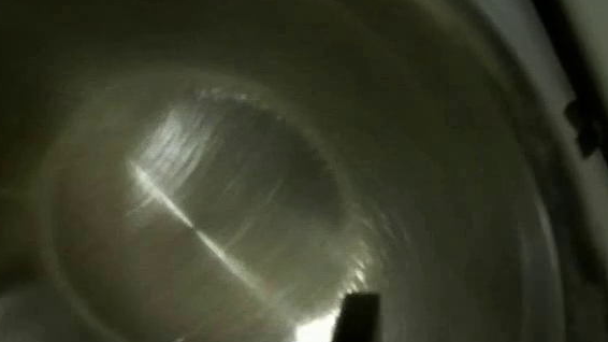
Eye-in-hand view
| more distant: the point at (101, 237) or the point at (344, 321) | the point at (101, 237) |
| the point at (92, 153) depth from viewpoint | 9.2 inches |
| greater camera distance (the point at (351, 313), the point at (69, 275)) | the point at (69, 275) |
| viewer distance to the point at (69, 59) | 8.6 inches |
